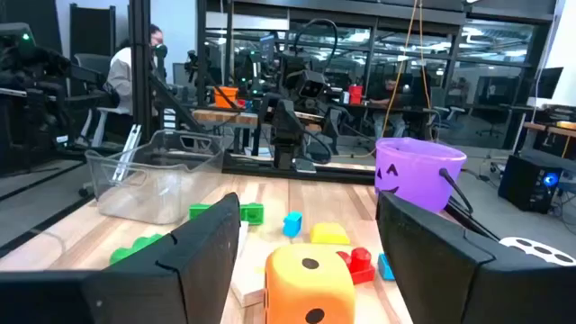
the 3d offset from hand to the small blue brick at (292, 220) in hand frame
Answer:
Left 0.1 cm, down 20.8 cm, forward 32.2 cm.
Is the orange dotted die at (309, 292) less than 27 cm from where the fingers end?
Answer:
Yes.
